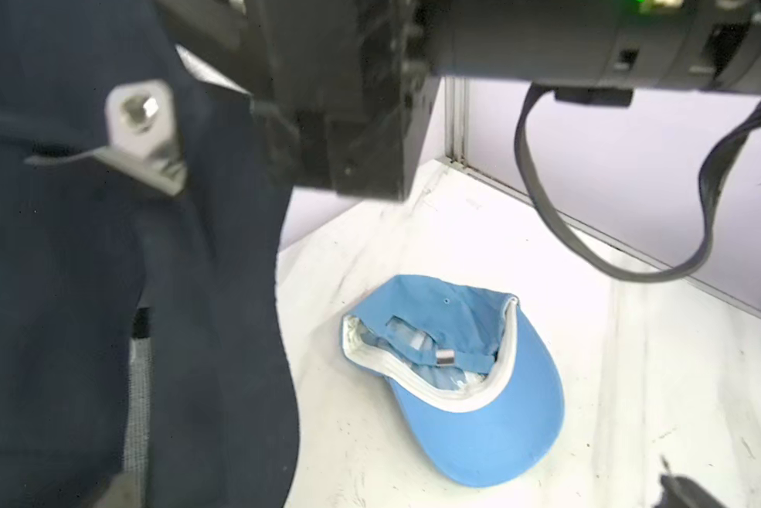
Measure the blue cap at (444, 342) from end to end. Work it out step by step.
Physical size ≈ 24.4 cm
Edges: (392, 278), (539, 460)
Size in the image = √((539 - 392)² + (460 - 278)²) = 234 px
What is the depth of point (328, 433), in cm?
53.5
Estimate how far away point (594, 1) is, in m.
0.09
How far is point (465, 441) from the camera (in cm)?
51.0
